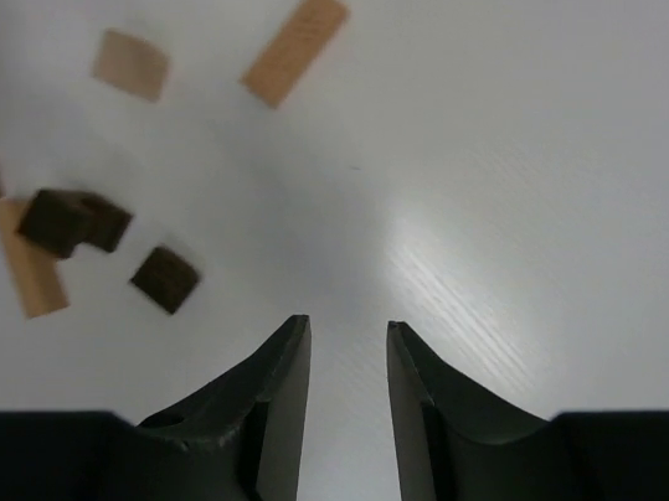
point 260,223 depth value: 0.320 m
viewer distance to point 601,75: 0.304 m
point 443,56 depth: 0.308 m
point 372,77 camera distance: 0.311 m
